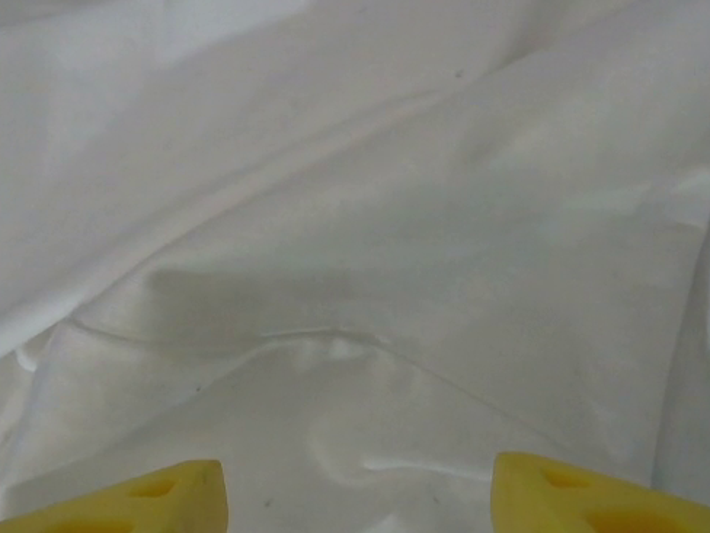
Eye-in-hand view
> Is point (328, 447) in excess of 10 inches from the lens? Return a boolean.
False
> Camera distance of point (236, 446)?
7.4 inches, roughly.
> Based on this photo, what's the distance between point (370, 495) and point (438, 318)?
Somewhere around 2.4 inches.
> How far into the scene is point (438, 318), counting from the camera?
7.0 inches from the camera.
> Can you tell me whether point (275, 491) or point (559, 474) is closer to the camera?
Point (559, 474) is the nearer one.
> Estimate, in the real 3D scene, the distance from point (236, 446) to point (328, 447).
Approximately 1.2 inches.
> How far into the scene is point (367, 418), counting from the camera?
Somewhere near 7.2 inches.
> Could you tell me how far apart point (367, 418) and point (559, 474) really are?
Roughly 4.2 inches in a straight line.
